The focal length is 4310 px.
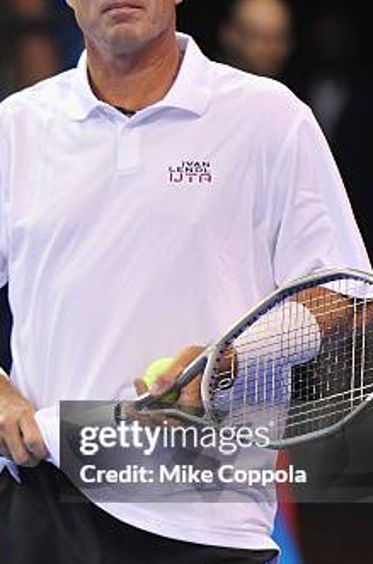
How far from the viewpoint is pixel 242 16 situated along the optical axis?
15.7m

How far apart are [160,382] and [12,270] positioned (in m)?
0.80

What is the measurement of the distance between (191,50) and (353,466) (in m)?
6.60

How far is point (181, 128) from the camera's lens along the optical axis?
791cm

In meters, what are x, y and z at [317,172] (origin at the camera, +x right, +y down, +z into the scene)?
(0.24, -0.20, 7.81)

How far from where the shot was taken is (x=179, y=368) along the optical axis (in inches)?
293

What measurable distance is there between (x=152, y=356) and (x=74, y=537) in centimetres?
41

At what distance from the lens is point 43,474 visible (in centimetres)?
799

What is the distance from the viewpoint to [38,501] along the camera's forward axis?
8.02 metres

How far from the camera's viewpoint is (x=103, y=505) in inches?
307

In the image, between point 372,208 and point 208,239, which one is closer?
point 208,239

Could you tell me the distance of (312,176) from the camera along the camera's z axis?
7.80 m

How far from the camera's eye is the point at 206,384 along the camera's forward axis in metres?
7.38

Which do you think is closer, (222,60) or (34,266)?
(34,266)

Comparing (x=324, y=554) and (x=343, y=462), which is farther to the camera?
(x=324, y=554)

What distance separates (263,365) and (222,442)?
170 mm

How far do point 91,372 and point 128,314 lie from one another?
131 millimetres

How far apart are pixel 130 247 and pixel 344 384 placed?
496mm

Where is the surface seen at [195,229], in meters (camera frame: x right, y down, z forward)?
(0.02, -0.09, 7.73)

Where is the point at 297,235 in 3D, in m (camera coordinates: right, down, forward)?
(0.20, -0.08, 7.78)

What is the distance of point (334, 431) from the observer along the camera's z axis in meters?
7.19
